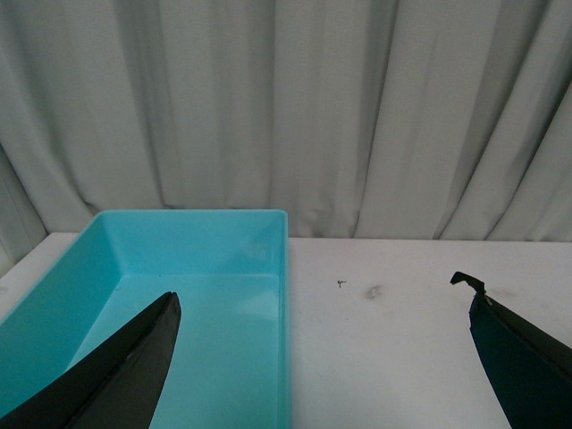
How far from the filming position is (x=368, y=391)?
355 millimetres

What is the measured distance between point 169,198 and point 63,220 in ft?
0.62

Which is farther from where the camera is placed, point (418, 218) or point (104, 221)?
point (418, 218)

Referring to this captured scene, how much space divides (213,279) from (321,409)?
0.751ft

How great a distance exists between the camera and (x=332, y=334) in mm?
415

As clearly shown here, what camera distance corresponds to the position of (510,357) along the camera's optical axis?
0.08 metres

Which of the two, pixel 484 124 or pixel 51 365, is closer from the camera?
pixel 51 365

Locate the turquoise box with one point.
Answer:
(183, 295)

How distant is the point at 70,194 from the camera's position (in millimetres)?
532

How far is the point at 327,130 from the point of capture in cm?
46.7

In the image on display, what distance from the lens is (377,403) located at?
0.34 metres

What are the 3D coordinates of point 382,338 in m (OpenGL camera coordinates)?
(0.113, -0.137, -0.412)

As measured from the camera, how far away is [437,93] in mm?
434

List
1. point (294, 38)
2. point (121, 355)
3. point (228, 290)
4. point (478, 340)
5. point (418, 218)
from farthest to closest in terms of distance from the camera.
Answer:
point (418, 218) > point (228, 290) > point (294, 38) > point (478, 340) > point (121, 355)

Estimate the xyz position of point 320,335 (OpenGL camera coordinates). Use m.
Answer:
(0.040, -0.134, -0.413)

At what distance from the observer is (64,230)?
0.59 m

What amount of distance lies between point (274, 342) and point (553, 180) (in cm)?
44.6

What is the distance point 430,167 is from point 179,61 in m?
0.36
